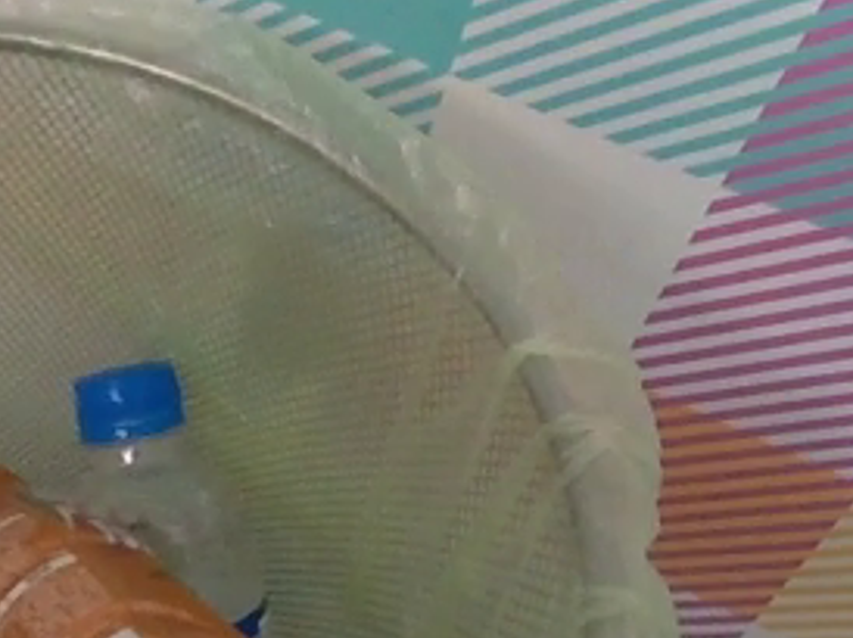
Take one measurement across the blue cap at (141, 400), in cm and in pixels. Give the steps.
Real size: about 2.8 cm
Endpoints: (80, 413), (178, 393)
Size in the image = sqrt((178 - 80)^2 + (413 - 393)^2) = 100 px
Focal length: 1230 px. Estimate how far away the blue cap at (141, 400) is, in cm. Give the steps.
Distance = focal length * real size / size in the image = 1230 * 2.8 / 100 = 34.4 cm
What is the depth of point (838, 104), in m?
0.333
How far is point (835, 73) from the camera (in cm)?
32.9
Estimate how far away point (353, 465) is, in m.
0.321
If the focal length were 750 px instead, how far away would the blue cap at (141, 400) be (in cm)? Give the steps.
Distance = focal length * real size / size in the image = 750 * 2.8 / 100 = 21.0 cm
